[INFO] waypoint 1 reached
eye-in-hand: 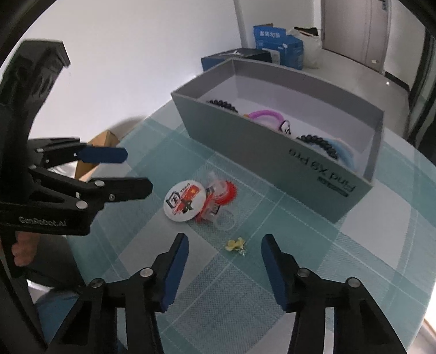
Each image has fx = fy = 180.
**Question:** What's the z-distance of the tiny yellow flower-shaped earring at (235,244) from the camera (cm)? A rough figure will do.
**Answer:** 13 cm

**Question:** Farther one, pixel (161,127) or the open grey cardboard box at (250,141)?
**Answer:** pixel (161,127)

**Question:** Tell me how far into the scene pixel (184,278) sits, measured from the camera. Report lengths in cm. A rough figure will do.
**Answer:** 12 cm

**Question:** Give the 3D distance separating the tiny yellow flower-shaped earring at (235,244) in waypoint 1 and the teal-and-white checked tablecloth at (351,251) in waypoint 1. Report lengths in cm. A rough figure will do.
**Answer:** 10 cm

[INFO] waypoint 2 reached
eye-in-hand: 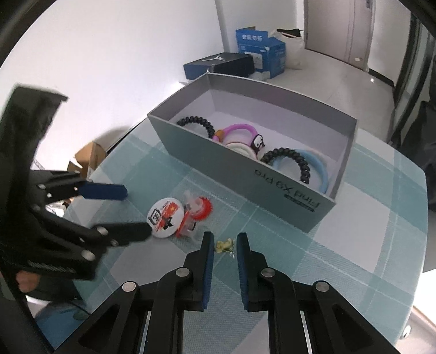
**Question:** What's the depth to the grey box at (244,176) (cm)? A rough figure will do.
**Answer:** 13 cm

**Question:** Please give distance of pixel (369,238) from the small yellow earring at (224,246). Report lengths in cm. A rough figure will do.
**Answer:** 14 cm

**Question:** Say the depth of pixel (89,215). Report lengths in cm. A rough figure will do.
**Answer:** 18 cm

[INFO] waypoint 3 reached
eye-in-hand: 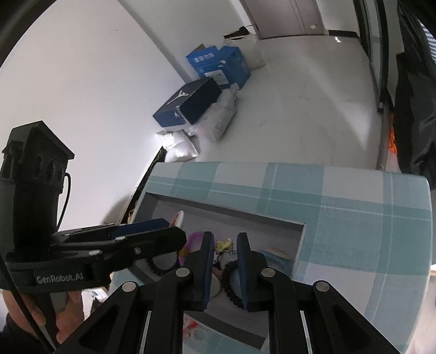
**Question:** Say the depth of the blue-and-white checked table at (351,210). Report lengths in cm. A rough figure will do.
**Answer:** 14 cm

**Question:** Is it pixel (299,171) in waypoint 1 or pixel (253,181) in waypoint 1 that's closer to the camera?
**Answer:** pixel (299,171) in waypoint 1

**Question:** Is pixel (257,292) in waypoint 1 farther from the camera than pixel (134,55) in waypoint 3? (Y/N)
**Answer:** N

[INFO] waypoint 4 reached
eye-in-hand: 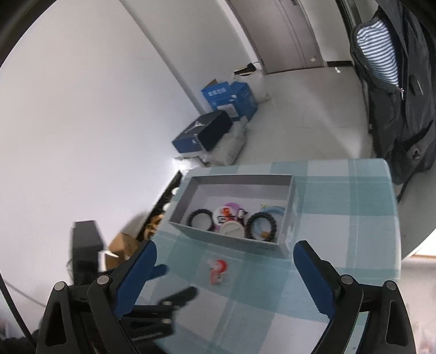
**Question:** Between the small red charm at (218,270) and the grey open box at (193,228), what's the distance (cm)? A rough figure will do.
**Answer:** 7 cm

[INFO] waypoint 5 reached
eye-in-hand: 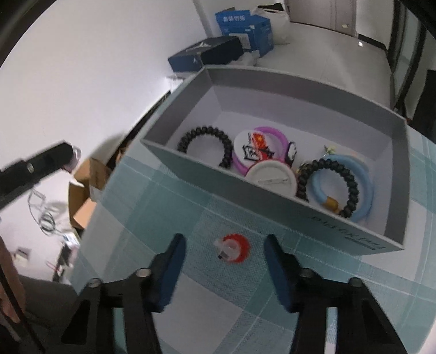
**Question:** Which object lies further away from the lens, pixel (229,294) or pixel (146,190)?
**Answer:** pixel (146,190)

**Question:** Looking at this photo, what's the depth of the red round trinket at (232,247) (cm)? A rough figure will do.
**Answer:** 12 cm

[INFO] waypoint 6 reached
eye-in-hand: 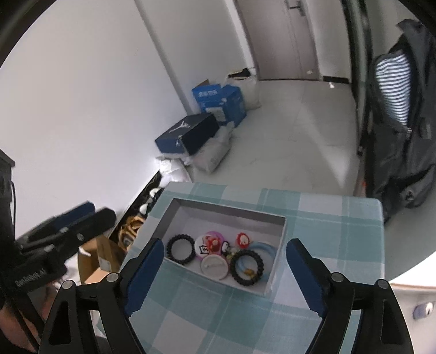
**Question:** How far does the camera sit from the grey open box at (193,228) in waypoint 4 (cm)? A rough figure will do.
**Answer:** 24 cm

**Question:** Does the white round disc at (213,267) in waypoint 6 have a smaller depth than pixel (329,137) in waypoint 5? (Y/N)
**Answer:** N

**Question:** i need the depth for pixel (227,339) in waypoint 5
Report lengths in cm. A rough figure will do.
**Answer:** 10 cm

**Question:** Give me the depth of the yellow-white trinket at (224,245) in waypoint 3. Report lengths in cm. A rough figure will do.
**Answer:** 12 cm

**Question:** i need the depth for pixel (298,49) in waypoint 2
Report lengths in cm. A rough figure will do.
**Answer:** 103 cm

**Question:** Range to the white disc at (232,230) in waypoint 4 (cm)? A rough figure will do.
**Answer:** 26 cm

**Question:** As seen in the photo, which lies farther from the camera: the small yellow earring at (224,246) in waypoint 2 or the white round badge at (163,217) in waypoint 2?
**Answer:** the white round badge

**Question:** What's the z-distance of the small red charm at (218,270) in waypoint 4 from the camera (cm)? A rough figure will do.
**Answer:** 23 cm

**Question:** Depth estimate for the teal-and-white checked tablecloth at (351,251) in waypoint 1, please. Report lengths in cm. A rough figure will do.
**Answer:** 10 cm

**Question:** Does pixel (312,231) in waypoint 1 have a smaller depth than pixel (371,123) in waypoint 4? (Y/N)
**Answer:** Y

